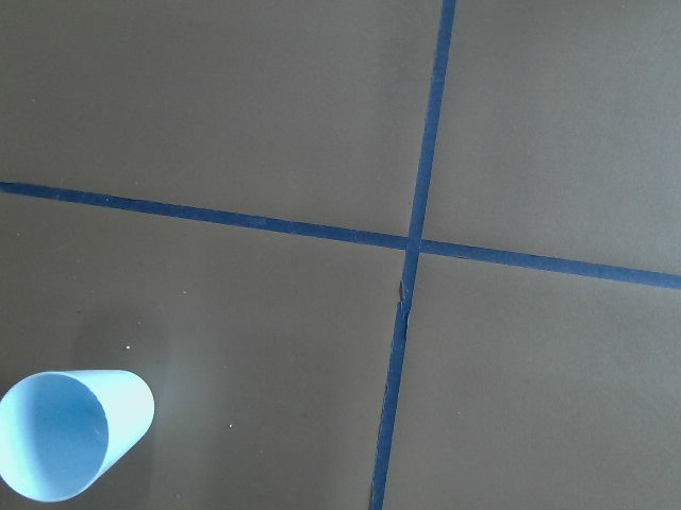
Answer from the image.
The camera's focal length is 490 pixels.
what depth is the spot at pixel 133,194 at Somewhere near 39.2 centimeters.
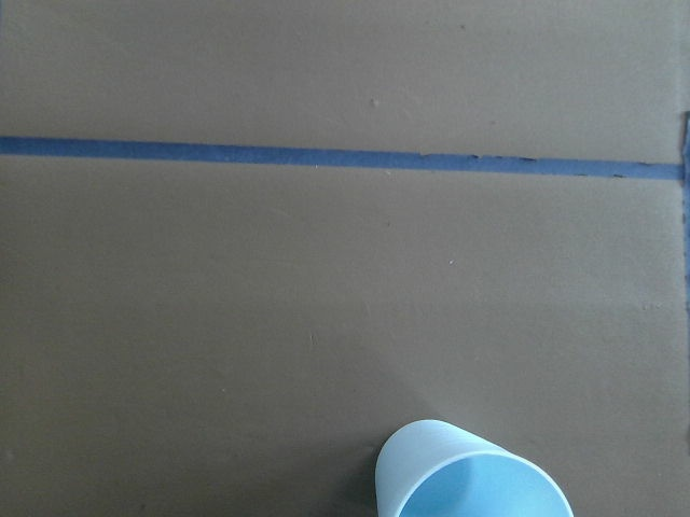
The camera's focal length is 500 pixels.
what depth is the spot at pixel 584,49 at Somewhere near 30.2 centimeters.
